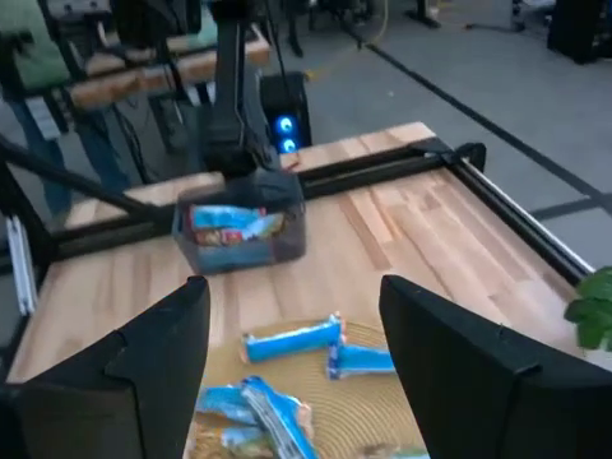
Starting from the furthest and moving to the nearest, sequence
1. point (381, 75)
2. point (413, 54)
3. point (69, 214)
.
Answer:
point (413, 54), point (381, 75), point (69, 214)

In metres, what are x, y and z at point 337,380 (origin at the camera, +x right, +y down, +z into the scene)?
(0.033, 0.165, 0.460)

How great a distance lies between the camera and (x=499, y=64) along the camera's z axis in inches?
128.75

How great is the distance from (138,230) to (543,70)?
3278 millimetres

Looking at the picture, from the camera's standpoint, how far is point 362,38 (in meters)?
4.281

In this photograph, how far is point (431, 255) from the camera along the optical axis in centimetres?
59.7

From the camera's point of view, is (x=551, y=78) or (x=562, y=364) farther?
(x=551, y=78)

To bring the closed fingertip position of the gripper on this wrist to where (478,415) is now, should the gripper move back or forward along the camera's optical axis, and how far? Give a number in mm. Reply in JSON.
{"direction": "back", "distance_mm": 39}

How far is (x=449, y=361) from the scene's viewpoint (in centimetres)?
7.8

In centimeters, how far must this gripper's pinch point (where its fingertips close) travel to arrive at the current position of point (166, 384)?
4.8

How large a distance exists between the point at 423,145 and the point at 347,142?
0.525ft

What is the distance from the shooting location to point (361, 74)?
11.498 feet

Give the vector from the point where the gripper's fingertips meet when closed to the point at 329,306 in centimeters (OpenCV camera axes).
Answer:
(3.0, 8.3, 43.8)

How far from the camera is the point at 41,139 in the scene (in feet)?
5.286

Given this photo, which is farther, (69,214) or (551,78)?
(551,78)

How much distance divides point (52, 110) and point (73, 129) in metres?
0.108

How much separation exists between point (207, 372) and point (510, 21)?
451.1 centimetres

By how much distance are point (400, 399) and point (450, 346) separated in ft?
1.303

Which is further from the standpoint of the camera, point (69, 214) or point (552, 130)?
point (552, 130)

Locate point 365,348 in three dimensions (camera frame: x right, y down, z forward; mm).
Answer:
(63, 130, 461)

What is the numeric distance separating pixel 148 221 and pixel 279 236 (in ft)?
0.812

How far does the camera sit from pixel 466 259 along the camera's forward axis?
23.06 inches

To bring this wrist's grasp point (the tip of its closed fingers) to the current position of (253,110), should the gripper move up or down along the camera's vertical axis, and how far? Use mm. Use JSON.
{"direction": "up", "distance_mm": 220}

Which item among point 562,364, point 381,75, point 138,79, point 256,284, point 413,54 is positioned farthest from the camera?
point 413,54

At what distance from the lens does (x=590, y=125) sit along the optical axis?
2425 mm

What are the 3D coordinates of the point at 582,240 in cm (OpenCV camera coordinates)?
(108.5, 4.3, 174.4)

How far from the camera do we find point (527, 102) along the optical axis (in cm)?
273.8
